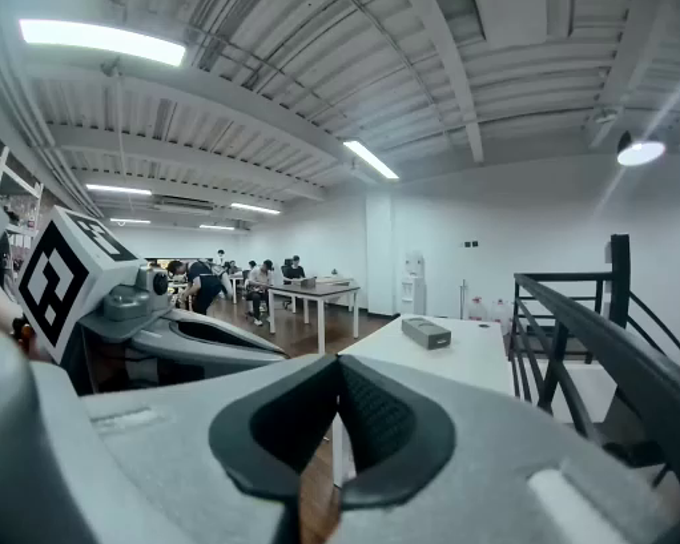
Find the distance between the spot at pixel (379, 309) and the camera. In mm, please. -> 3617
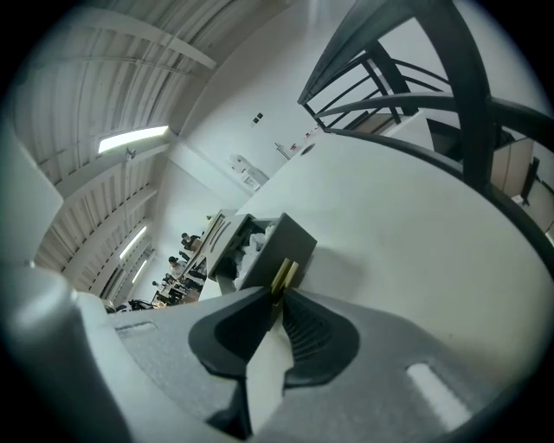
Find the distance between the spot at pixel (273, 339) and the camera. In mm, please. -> 109
